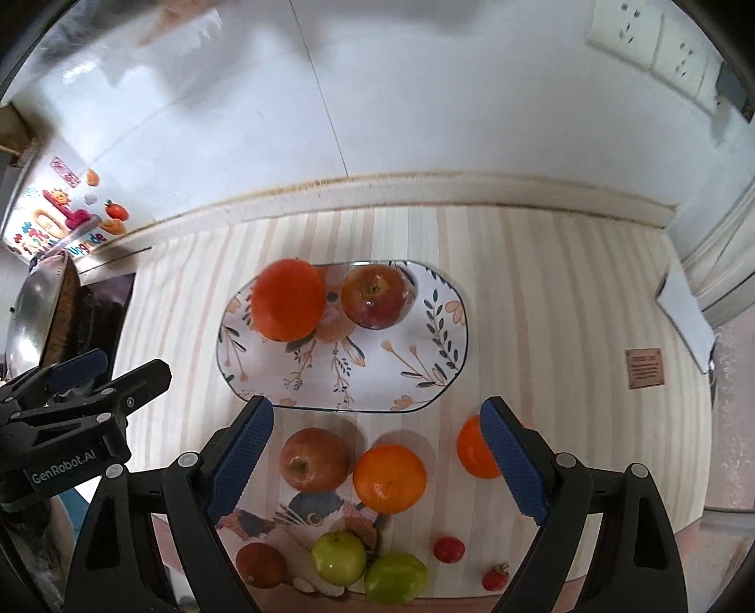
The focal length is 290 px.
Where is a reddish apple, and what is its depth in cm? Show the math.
Pixel: (373, 292)
Edge pixels: (363, 326), (383, 264)
Apparent span = √((383 − 363)² + (326 − 264)²) = 65 px
Real span ≈ 6.0 cm
Depth = focal length × real span ÷ apparent span = 290 × 6.0 ÷ 65 = 26.8 cm
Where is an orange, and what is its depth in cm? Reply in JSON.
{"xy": [389, 475], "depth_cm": 21.4}
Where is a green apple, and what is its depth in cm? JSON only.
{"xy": [339, 556], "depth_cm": 19.4}
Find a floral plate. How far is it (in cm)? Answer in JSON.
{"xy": [344, 367], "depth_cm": 29.6}
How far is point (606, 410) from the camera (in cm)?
23.6
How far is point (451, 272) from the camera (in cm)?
32.3
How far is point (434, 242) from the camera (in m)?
0.34
